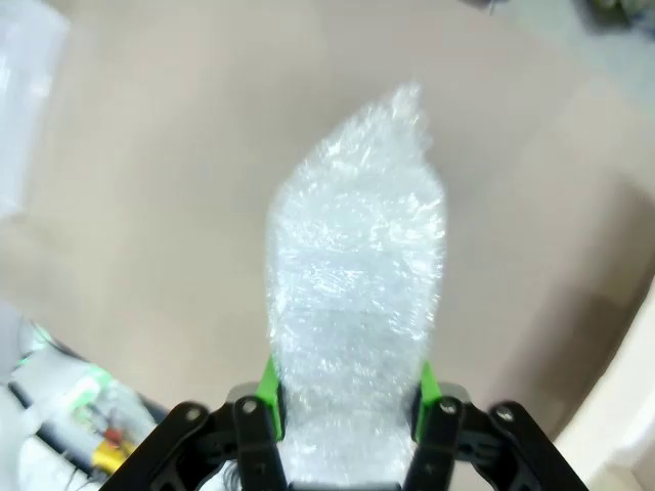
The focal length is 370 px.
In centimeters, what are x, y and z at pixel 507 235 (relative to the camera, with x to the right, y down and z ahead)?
(18.4, -1.9, 35.1)

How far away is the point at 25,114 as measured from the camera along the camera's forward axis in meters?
0.329

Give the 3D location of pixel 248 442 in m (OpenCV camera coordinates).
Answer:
(-0.022, 0.053, 0.094)

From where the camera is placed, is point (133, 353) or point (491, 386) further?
point (133, 353)

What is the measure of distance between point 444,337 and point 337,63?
304 mm

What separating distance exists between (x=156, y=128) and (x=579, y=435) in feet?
1.763

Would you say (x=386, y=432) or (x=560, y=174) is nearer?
(x=386, y=432)

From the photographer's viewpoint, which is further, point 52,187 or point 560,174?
point 52,187

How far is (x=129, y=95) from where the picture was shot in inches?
13.88

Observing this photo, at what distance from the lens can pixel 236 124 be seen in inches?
13.82

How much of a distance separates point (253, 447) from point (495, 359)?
14.58 inches

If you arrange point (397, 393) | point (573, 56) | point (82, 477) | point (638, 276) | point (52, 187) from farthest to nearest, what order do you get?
point (82, 477) → point (52, 187) → point (638, 276) → point (573, 56) → point (397, 393)

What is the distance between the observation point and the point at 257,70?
1.098 feet

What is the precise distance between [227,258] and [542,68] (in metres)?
0.390

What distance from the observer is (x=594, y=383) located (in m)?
0.375

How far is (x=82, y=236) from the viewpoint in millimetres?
404

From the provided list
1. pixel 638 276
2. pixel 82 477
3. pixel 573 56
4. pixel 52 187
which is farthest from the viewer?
pixel 82 477

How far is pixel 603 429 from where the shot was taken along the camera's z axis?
270mm

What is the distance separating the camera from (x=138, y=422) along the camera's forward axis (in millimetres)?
654

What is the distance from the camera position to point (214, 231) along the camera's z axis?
0.382 metres

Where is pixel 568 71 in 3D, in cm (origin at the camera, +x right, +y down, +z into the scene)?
(25.3, -19.2, 29.8)

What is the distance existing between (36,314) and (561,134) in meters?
0.741

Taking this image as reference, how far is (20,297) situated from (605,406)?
77.7 centimetres
